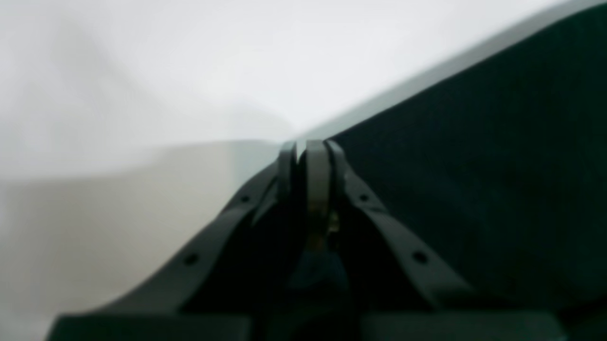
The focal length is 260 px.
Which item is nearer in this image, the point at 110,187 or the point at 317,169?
the point at 317,169

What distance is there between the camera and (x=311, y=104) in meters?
0.13

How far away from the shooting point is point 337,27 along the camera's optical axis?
119 millimetres

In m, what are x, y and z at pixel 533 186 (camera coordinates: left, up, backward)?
(-0.117, -0.007, -0.132)

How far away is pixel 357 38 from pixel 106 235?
0.581 ft

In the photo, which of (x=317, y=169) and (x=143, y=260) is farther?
(x=143, y=260)

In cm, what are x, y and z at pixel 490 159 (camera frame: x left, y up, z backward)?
(-9.3, 0.7, -13.1)

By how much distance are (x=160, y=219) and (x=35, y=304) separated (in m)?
0.11

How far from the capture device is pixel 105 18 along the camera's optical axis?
0.13 meters

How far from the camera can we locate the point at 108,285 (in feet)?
0.52

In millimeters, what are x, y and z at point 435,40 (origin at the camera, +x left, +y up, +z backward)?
(-59, 62, -119)

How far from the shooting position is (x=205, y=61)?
12.8 cm

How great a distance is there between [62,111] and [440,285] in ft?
0.63

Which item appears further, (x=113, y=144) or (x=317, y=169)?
(x=113, y=144)

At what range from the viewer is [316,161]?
99 millimetres

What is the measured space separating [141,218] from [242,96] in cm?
9.2

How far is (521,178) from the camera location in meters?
0.13

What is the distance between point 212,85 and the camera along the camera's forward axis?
13.0 centimetres

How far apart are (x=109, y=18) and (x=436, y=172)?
18.3 cm

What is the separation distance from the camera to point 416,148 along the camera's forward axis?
130 mm
